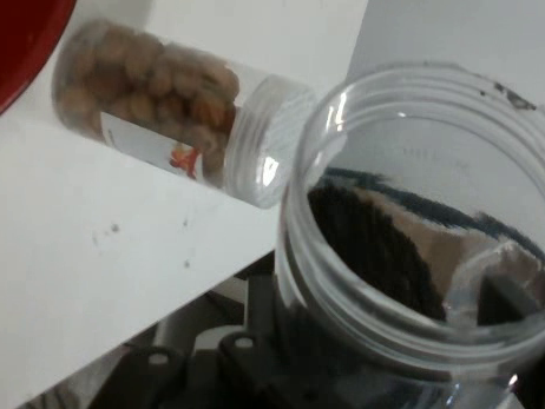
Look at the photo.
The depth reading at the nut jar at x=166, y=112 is thirty-four centimetres.
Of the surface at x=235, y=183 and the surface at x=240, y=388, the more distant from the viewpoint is the surface at x=235, y=183.
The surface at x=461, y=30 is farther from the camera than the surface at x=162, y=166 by fifty-seven centimetres.
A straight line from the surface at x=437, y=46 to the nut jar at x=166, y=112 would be seventy centimetres long.
